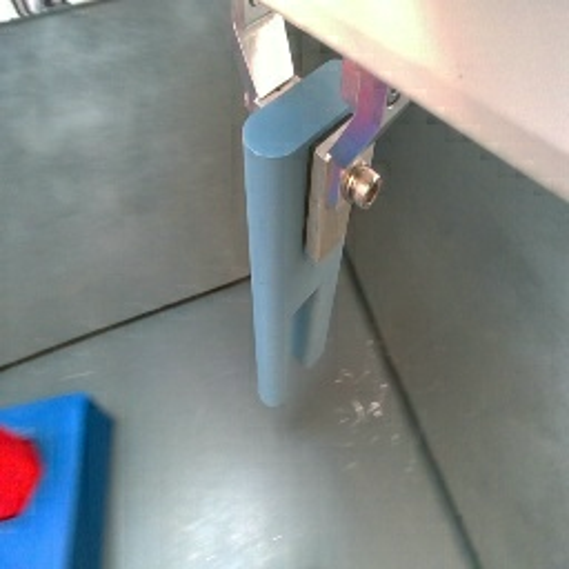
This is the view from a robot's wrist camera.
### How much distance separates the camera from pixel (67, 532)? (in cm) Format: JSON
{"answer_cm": 22.7}

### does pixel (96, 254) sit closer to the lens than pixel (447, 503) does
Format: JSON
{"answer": false}

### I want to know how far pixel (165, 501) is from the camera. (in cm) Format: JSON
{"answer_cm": 28.0}

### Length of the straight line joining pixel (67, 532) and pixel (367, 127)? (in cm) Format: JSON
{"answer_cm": 25.8}

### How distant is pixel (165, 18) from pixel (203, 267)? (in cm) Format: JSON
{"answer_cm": 17.1}

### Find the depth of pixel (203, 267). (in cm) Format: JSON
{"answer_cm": 34.8}

